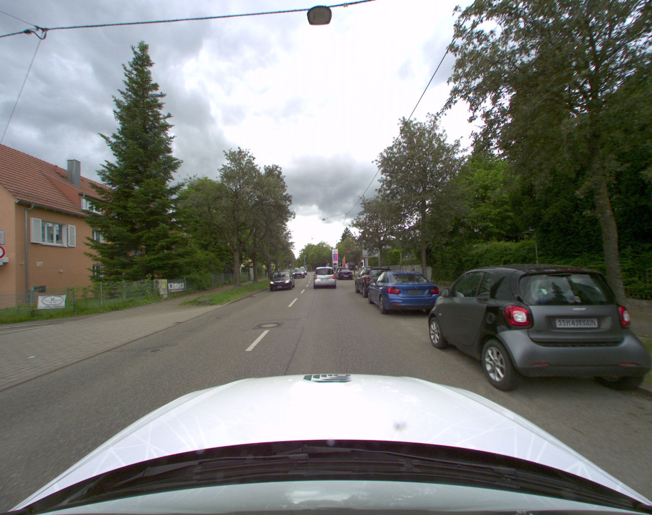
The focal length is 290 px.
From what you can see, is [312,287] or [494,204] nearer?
[494,204]

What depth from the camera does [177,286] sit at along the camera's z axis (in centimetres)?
1813

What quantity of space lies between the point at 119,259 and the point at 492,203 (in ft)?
74.5

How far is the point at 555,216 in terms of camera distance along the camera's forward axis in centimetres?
926

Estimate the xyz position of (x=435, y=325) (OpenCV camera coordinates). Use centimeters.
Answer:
(210, 130, 551)

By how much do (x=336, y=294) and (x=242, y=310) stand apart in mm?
6267

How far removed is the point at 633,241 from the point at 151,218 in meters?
22.4

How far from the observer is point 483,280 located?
4.14 metres

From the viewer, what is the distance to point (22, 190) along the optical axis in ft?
61.6

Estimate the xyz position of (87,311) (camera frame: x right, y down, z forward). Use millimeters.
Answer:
(-10284, 2285, 12212)

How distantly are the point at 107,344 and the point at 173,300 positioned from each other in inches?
394

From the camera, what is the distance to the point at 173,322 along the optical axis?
921cm

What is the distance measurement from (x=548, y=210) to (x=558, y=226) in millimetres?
558

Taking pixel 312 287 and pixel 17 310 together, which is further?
pixel 312 287

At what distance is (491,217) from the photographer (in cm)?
1625

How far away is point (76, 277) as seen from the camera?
21841 millimetres

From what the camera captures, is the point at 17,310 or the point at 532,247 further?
the point at 17,310

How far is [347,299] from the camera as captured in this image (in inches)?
533

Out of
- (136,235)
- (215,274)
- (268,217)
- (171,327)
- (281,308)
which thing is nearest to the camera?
(171,327)

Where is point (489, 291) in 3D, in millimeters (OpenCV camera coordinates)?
(2213, 458, 3903)

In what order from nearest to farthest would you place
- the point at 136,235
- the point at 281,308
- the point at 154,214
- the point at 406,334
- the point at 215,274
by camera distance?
the point at 406,334, the point at 281,308, the point at 136,235, the point at 154,214, the point at 215,274

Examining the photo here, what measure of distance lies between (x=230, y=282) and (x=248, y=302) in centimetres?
1531

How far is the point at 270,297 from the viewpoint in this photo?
16061mm
